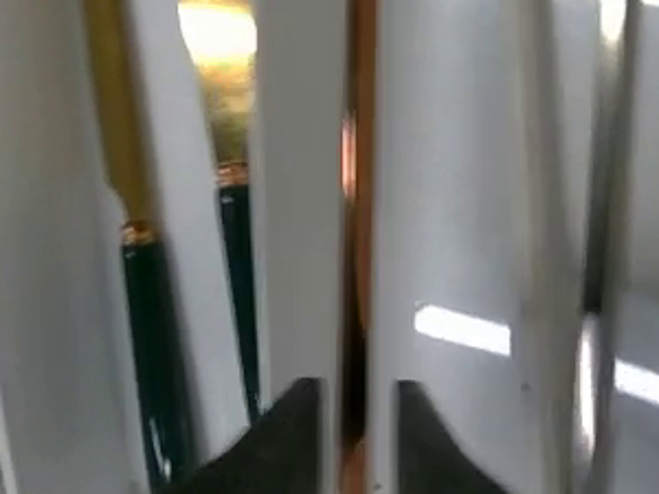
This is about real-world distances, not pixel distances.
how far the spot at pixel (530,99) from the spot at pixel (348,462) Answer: 8.8 cm
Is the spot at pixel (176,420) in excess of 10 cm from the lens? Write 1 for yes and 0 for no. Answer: 1
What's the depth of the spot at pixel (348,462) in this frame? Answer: 18.8 cm
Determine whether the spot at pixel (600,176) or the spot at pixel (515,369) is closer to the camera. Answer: the spot at pixel (600,176)
